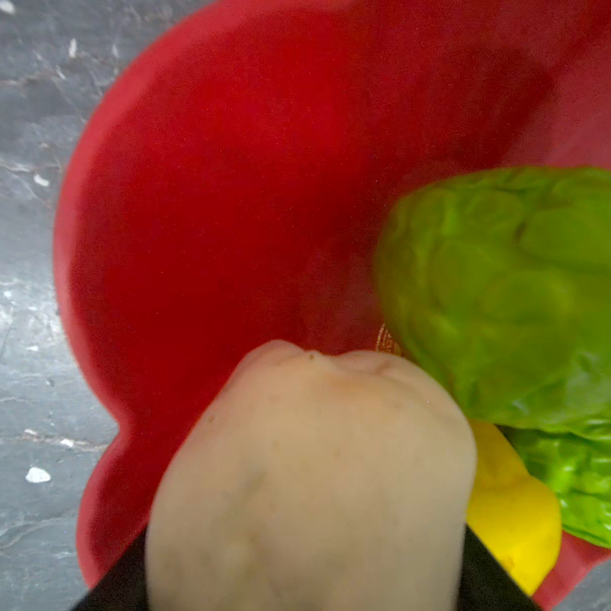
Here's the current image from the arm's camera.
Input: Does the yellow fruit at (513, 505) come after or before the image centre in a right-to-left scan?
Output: before
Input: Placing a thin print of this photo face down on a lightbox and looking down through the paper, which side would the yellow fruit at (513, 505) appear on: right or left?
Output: left
